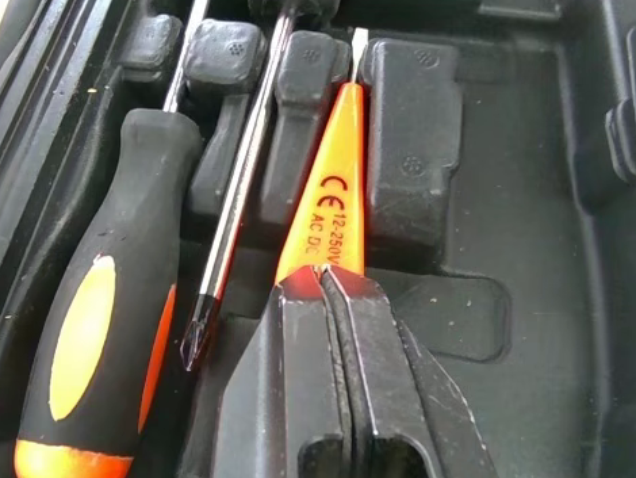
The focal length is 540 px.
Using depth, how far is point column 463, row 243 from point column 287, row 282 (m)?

Approximately 0.04 meters.

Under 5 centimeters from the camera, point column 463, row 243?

No.

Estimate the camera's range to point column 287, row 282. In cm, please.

Approximately 11 centimeters.

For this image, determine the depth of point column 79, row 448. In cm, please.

Approximately 9 centimeters.

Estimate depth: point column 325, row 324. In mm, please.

Approximately 93 millimeters.

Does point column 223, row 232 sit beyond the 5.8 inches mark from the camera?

No.

